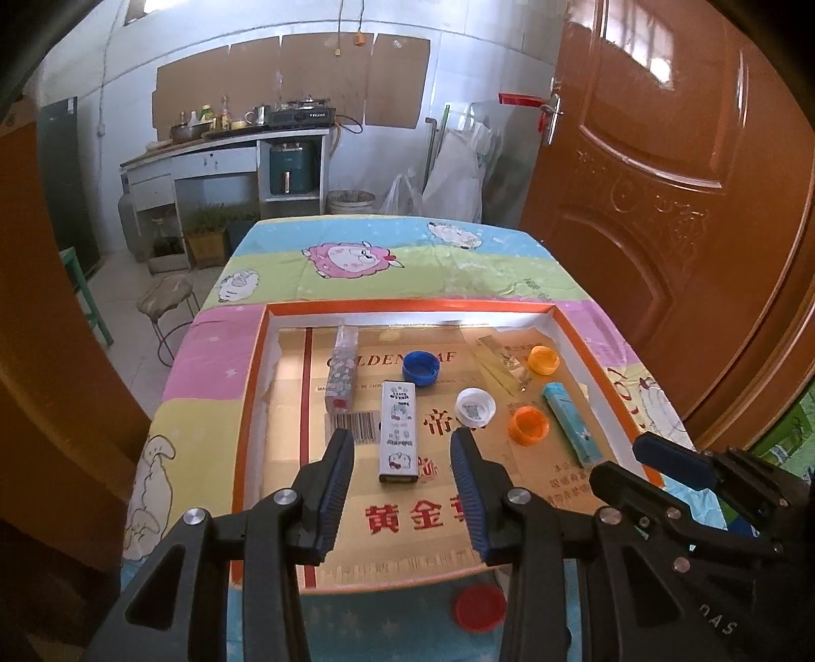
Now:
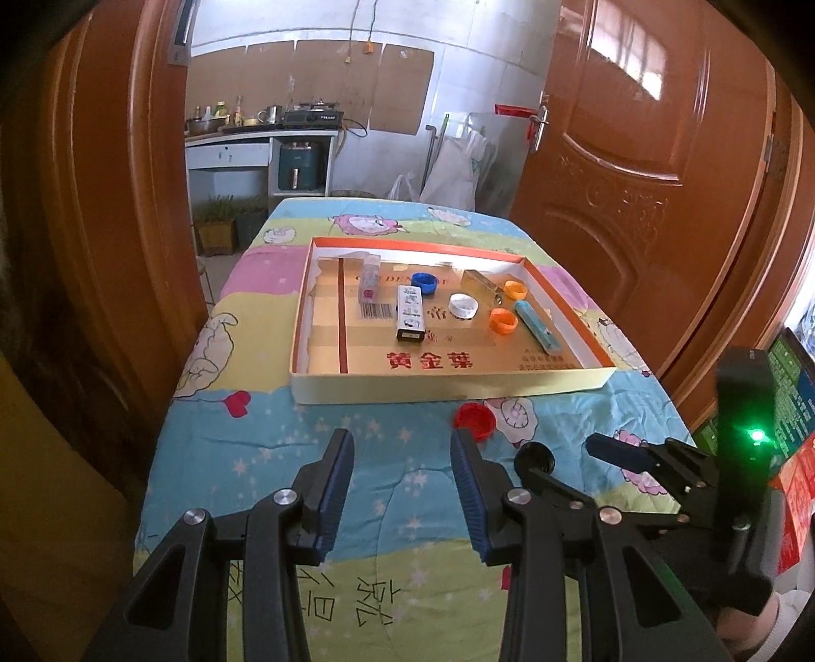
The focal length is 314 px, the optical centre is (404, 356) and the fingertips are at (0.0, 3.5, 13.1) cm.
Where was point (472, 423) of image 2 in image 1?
[479, 612]
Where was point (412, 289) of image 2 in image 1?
[403, 389]
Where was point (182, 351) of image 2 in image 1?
[120, 496]
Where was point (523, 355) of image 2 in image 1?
[552, 478]
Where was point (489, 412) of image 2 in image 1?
[501, 591]
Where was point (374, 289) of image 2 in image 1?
[347, 397]
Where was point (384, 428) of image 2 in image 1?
[363, 621]
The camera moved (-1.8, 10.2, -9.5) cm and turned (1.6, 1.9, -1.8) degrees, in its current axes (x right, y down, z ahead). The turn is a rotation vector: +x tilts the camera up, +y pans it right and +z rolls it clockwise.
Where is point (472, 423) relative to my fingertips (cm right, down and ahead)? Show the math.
Same point in image 1: (479, 612)
Lens distortion: too large to triangulate
Estimated depth ≈ 22.4 cm
Right of the camera ≈ 5.0 cm
Down from the camera ≈ 5.0 cm
From the fingertips = (right, down, depth) − fingertips = (5.0, 5.0, 22.4) − (0.0, 3.5, 13.1) = (5.0, 1.5, 9.3) cm
Would closing now pinch that exact spot? no
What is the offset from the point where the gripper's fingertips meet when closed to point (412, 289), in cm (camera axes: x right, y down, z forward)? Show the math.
Same point in image 1: (403, 389)
Lens distortion: small
Corrected for the turn = (403, 389) rotated by (-1.6, -1.9, 1.8) degrees = (391, 398)
Shift in y = 398 − 289 = 109 px
Pixels from centre = 398 − 356 = 42 px
Depth = (focal length × move down − pixels from centre × move ahead) ÷ shift = (314 × 10.2 − 42 × (-9.5)) ÷ 109 = (3202.8 − (-399)) ÷ 109 = 3601.8 ÷ 109 = 33.0 cm
Right of the camera = (x − centre x) × depth ÷ focal length = (412 − 404) × 33.0 ÷ 314 = 0.8 cm
Down from the camera = (y − centre y) × depth ÷ focal length = (289 − 356) × 33.0 ÷ 314 = -7.0 cm
From the fingertips = (right, down, depth) − fingertips = (0.8, -7.0, 33.0) − (0.0, 3.5, 13.1) = (0.8, -10.5, 19.9) cm
Would closing now pinch that exact spot? no
